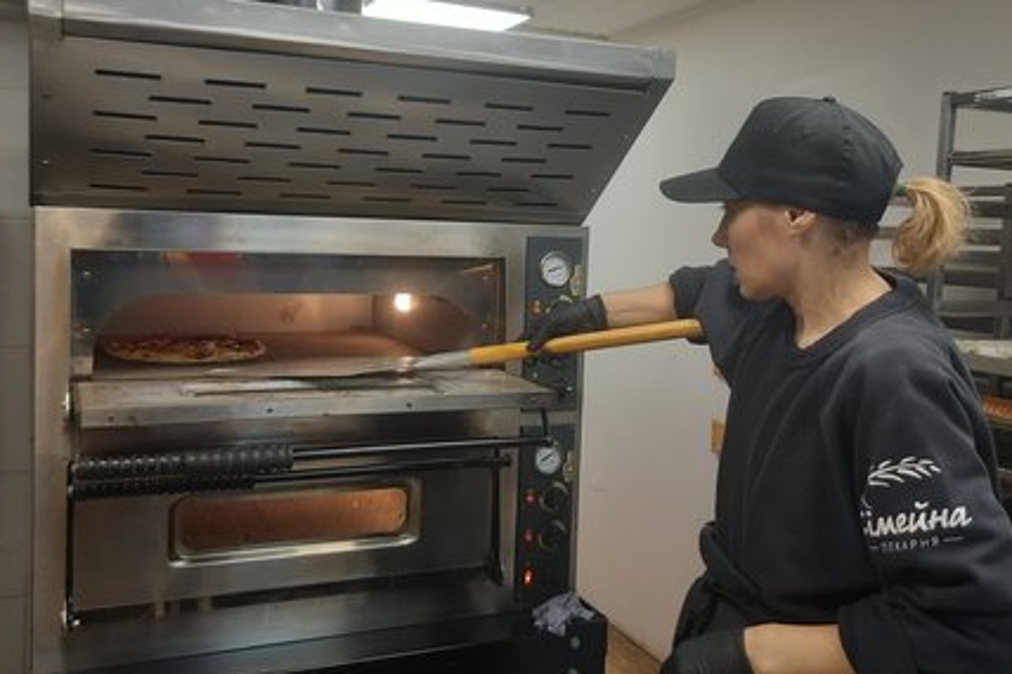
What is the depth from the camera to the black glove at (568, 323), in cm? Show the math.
Edges: (520, 341), (606, 312)
Physical size across the view: about 14.8 cm
Size in the image = sqrt((606 - 520)^2 + (341 - 312)^2) = 91 px
Focal length: about 980 px
Depth = focal length * physical size / size in the image = 980 * 14.8 / 91 = 159.4 cm
